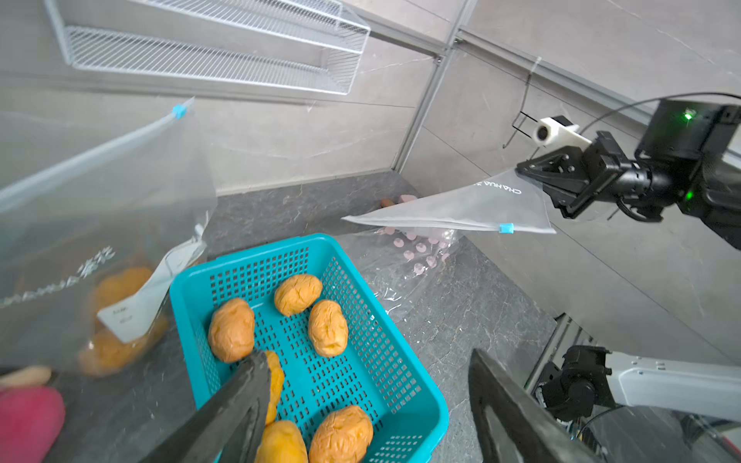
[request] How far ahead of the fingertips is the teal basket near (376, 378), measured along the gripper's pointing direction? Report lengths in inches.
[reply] about 8.3 in
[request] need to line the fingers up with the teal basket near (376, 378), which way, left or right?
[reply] right
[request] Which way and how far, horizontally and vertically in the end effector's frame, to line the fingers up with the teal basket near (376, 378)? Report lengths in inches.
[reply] right by 0.5 in, then down by 12.7 in
